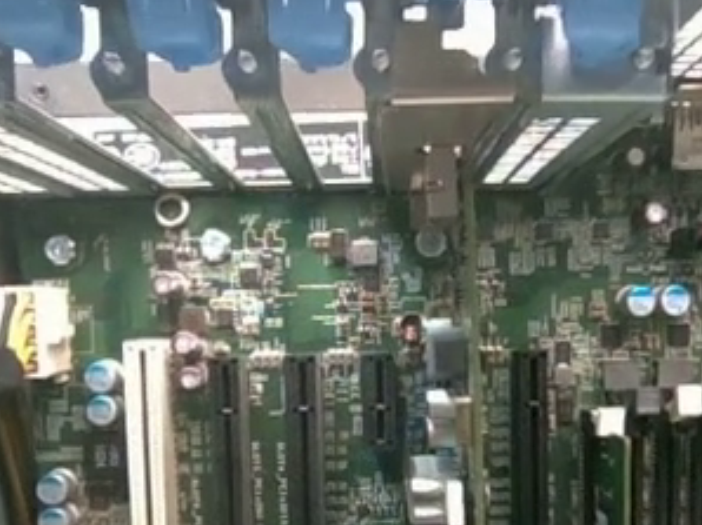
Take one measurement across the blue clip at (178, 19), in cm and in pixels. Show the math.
Real size ≈ 1.2 cm
Edges: (135, 30), (218, 11)
Size in pixels = sqrt((218 - 135)^2 + (30 - 11)^2) = 85 px
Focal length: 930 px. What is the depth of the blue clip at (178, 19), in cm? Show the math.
Distance from the camera = focal length * real size / size in pixels = 930 * 1.2 / 85 = 13.1 cm
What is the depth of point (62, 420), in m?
0.252
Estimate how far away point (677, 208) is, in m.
0.254
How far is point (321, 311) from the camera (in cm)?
25.4
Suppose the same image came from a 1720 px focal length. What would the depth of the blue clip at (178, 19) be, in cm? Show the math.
Distance from the camera = focal length * real size / size in pixels = 1720 * 1.2 / 85 = 24.3 cm
